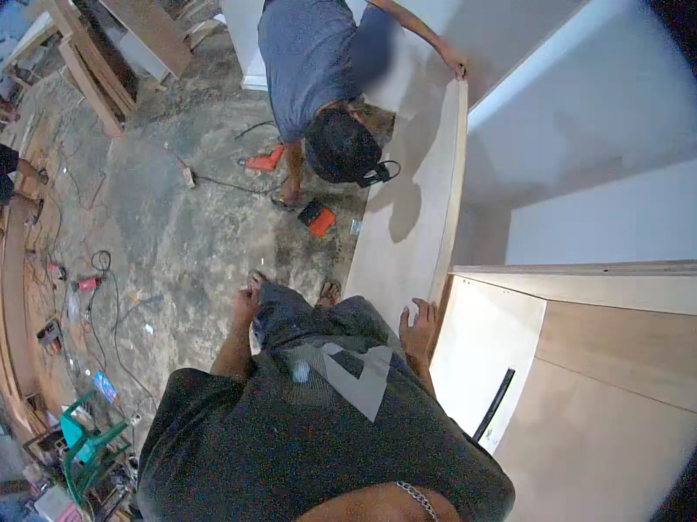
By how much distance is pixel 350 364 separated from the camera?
34.8 cm

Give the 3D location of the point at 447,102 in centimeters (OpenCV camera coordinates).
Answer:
(33.5, -51.8, 73.0)

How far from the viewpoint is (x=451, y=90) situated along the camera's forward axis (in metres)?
0.712

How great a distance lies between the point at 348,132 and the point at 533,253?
3.875 ft

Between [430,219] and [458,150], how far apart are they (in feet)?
0.699

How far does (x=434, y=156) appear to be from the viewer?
794 millimetres

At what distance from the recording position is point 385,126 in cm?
145.7

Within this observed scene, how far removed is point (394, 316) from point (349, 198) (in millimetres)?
849

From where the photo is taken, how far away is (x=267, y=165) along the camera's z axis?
1.378 m

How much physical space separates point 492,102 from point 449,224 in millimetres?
398

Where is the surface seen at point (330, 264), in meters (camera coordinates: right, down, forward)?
(-0.097, 0.021, 1.431)

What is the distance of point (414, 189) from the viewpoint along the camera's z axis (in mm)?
899

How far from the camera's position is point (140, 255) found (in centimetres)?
126.9

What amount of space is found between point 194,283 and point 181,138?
91.3 cm

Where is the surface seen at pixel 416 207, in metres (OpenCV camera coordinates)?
(0.224, -0.174, 0.852)

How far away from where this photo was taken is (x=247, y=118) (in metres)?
1.374

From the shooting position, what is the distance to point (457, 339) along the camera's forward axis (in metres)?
0.713
